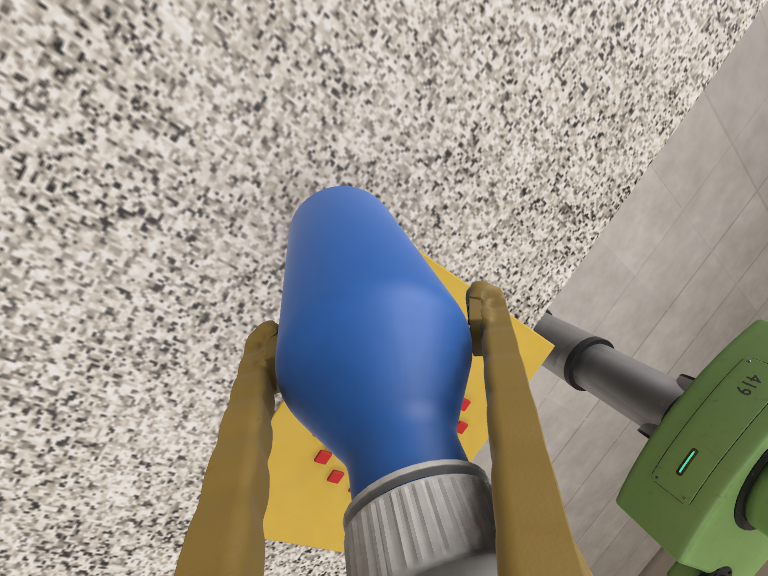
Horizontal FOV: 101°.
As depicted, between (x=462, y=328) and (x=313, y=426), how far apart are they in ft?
0.21

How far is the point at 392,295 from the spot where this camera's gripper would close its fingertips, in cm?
6.6

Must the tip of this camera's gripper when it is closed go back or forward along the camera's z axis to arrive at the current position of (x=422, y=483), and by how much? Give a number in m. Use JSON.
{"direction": "back", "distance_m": 0.100}

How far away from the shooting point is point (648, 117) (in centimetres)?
36.3

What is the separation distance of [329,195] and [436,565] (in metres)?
0.19

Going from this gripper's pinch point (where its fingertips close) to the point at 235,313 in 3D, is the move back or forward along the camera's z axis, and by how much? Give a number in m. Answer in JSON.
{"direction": "forward", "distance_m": 0.119}

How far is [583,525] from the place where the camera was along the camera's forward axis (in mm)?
2352

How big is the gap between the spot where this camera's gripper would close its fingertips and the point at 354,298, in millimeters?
67

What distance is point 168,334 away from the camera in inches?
11.02

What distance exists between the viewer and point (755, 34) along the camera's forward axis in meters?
1.52

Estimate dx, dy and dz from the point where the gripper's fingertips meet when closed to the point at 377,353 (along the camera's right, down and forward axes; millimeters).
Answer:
(2, 2, -73)

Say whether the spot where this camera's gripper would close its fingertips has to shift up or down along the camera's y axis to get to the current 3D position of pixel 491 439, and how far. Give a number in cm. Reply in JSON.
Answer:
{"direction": "down", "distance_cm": 1.8}

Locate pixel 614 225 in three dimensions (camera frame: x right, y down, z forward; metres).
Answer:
(1.175, -0.319, 1.605)

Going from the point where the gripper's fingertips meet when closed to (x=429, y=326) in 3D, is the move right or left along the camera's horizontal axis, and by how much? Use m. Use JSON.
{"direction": "right", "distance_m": 0.020}

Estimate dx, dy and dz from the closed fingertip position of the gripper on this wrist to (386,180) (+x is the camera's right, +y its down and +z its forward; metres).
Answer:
(0.007, -0.120, 0.124)

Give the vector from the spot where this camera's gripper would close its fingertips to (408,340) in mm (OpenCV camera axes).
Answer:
(12, -1, -70)

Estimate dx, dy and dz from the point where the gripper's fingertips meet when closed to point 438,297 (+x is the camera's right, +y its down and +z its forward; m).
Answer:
(0.024, -0.015, -0.056)

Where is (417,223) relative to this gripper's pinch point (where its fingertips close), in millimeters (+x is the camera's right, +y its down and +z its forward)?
(38, -83, 145)

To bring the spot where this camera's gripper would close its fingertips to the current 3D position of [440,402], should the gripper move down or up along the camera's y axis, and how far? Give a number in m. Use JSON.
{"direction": "down", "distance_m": 0.018}

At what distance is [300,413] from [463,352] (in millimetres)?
64
